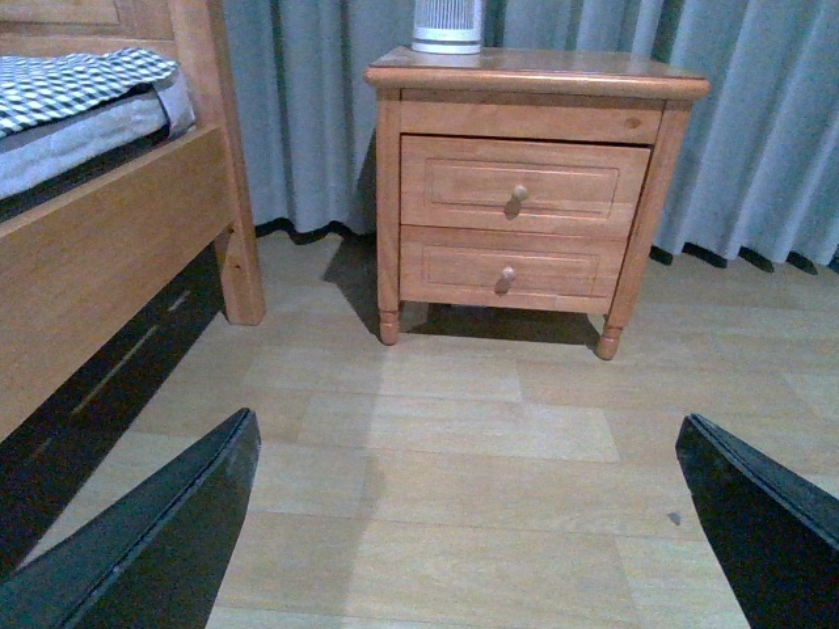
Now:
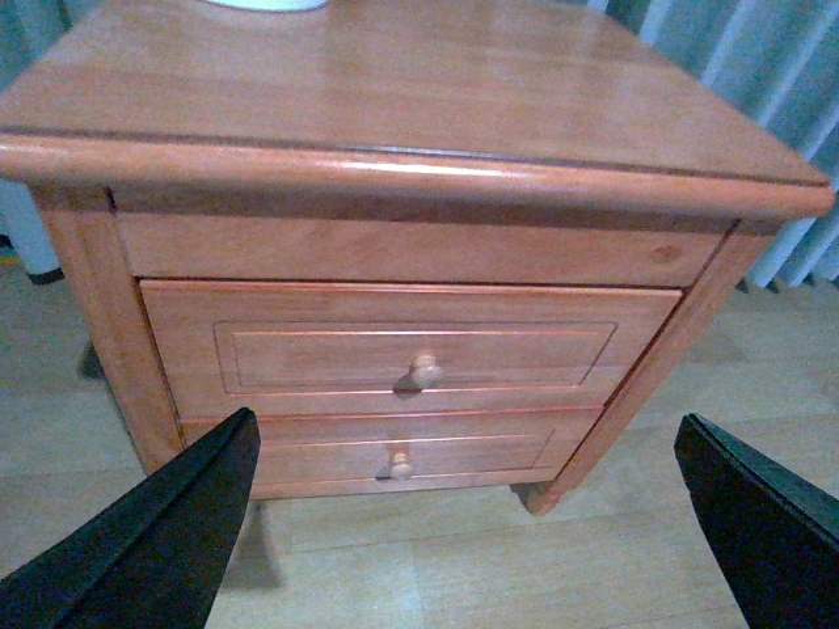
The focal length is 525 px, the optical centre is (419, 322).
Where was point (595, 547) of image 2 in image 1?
hidden
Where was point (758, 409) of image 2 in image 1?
out of view
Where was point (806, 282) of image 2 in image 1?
out of view
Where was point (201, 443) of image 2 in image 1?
on the gripper
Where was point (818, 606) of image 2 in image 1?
on the gripper
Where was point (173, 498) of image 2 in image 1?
on the gripper
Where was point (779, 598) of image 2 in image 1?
on the gripper
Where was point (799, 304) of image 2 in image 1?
out of view
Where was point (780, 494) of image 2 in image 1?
on the gripper
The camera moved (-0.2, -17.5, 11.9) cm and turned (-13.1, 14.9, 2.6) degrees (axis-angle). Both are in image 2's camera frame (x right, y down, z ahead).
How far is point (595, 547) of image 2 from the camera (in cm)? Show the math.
Same point in image 1: hidden, so can't triangulate
Depth ≈ 64.8 cm
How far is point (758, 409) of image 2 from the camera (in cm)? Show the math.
Same point in image 1: out of view, so can't triangulate
Depth ≈ 86.4 cm
